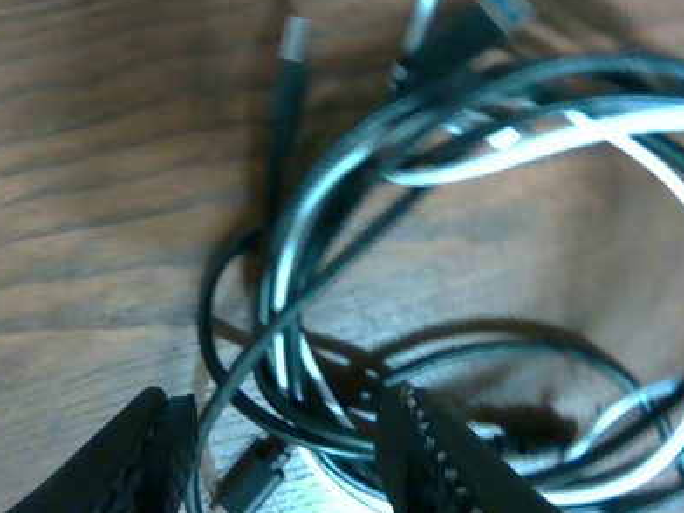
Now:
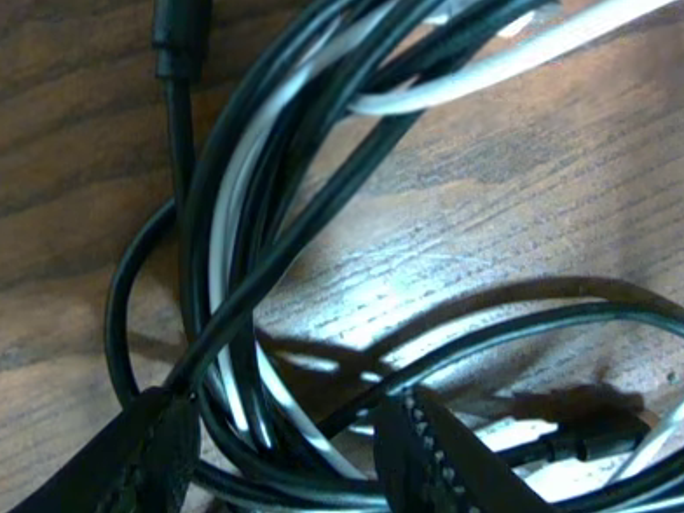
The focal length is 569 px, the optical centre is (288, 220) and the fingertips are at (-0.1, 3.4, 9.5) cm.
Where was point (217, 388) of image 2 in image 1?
[270, 359]
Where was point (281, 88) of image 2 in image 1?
[346, 159]
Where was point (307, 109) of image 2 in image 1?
[360, 175]
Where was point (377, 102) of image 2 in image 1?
[407, 177]
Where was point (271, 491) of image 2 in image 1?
[298, 429]
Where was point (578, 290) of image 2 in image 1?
[532, 329]
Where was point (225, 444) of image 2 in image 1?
[271, 396]
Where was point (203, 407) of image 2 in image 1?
[257, 372]
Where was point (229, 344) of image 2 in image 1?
[282, 332]
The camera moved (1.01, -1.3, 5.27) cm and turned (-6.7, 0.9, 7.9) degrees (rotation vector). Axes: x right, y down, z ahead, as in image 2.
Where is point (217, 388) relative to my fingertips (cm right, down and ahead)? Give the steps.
In image 1: (270, 359)
Lens distortion: small
With the camera's turn undone = (270, 359) rotated by (6.7, -0.9, -7.9) degrees = (276, 292)
Parallax in y = 292 − 388 = -96 px
Pixels from centre = 292 − 220 = 72 px
Depth = (focal length × move down − pixels from centre × move ahead) / parallax = (569 × (-1.3) − 72 × 5.27) / (-96) = (-739.7 − 379.44) / (-96) = -1119.14 / (-96) = 11.7 cm
Right of the camera = (x − centre x) × depth / focal length = (217 − 288) × 11.7 / 569 = -1.5 cm
Down from the camera = (y − centre y) × depth / focal length = (388 − 220) × 11.7 / 569 = 3.5 cm
Offset = (right, down, depth) − fingertips = (-1.5, 3.5, 11.7) − (-0.1, 3.4, 9.5) = (-1.4, 0.1, 2.2) cm
Would closing now pinch that exact spot? no
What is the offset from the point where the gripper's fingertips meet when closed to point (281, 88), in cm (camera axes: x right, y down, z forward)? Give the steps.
In image 1: (346, 159)
Lens distortion: small
With the camera's turn undone = (346, 159) rotated by (6.7, -0.9, -7.9) degrees = (324, 84)
Parallax in x = 324 − 281 = 43 px
Pixels from centre = 324 − 288 = 36 px
Depth = (focal length × move right − pixels from centre × move ahead) / parallax = (569 × 1.01 − 36 × 5.27) / 43 = (574.69 − 189.72) / 43 = 384.97 / 43 = 9.0 cm
Right of the camera = (x − centre x) × depth / focal length = (281 − 288) × 9.0 / 569 = -0.1 cm
Down from the camera = (y − centre y) × depth / focal length = (88 − 220) × 9.0 / 569 = -2.1 cm
Offset = (right, down, depth) − fingertips = (-0.1, -2.1, 9.0) − (-0.1, 3.4, 9.5) = (0.0, -5.5, -0.5) cm
Would closing now pinch that exact spot? no
